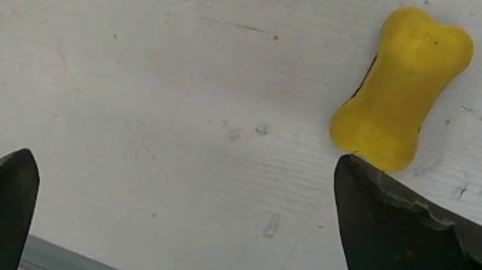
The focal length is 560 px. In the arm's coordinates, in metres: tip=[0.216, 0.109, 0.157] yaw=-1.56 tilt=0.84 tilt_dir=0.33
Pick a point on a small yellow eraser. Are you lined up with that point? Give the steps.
Small yellow eraser: pixel (424, 51)
Where the gripper would land if lowered vertically: (288, 109)
Gap right in the picture ≈ 0.063 m
Gap up in the picture ≈ 0.030 m
Picture right, in the arm's axes = (cos(yaw), sin(yaw)) = (cos(-1.56), sin(-1.56)) = (0.011, -1.000)
Picture up, in the arm's axes = (-sin(yaw), cos(yaw)) = (1.000, 0.011)
Move = gap right × picture right + gap up × picture up = 0.063 × (0.011, -1.000) + 0.030 × (1.000, 0.011) = (0.031, -0.063) m
New position = tip + move = (0.216, 0.109) + (0.031, -0.063) = (0.247, 0.046) m
Distance to move = √(0.031² + (-0.063)²) = 0.070 m
Lined up (within 0.02 m)? 0.070 ≥ 0.02, so no
